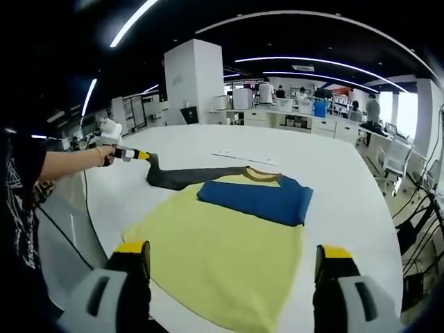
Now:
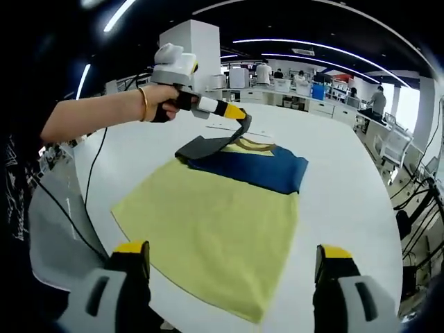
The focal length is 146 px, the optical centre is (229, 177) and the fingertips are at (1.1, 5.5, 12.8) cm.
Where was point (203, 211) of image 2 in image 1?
[212, 243]
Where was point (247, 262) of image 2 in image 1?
[254, 290]
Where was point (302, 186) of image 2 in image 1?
[306, 217]
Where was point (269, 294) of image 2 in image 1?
[275, 317]
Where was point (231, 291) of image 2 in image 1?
[240, 314]
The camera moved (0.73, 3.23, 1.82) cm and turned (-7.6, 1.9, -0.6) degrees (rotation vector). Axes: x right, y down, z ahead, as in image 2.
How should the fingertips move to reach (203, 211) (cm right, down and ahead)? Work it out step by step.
Same point in image 1: (212, 243)
Lens distortion: too large to triangulate
Depth ≈ 26.1 cm
Right of the camera ≈ -4.8 cm
Down from the camera ≈ 6.3 cm
Offset = (right, down, depth) − fingertips = (-4.8, 6.3, 26.1) − (1.1, 5.5, 12.8) = (-5.9, 0.8, 13.3) cm
Is that point where the fingertips would close? no
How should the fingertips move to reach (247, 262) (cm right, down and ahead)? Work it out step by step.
Same point in image 1: (254, 290)
Lens distortion: too large to triangulate
Depth ≈ 18.1 cm
Right of the camera ≈ 2.5 cm
Down from the camera ≈ 12.1 cm
Offset = (right, down, depth) − fingertips = (2.5, 12.1, 18.1) − (1.1, 5.5, 12.8) = (1.4, 6.6, 5.3) cm
Is that point where the fingertips would close? no
